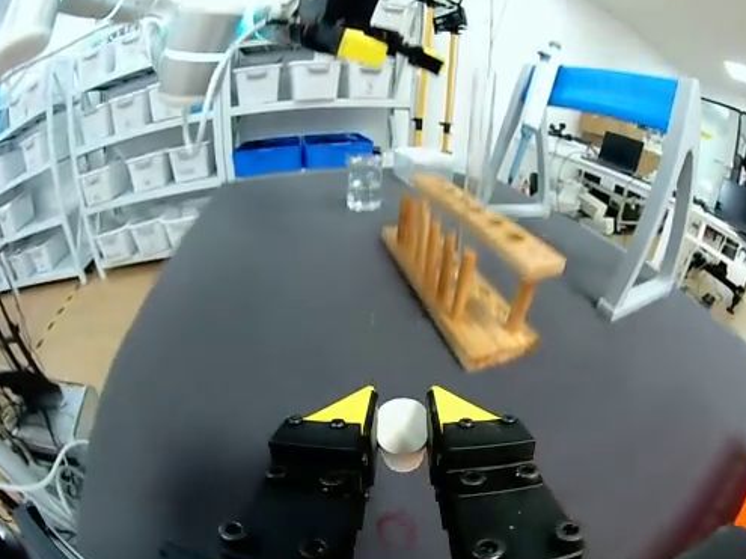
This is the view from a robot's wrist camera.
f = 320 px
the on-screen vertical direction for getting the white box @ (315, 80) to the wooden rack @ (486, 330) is down
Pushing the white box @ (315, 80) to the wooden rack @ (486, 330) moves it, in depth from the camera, closer
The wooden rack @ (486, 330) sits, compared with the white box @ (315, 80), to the right in the photo.
